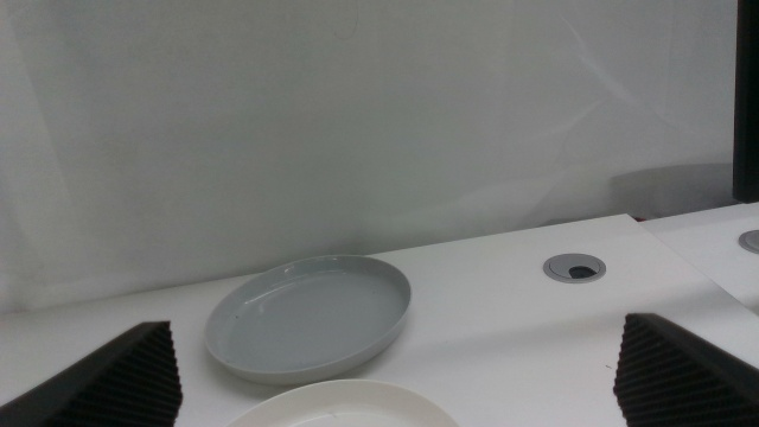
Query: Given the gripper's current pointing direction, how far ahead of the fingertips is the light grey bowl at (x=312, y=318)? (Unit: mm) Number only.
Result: 333
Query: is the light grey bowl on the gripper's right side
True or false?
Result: False
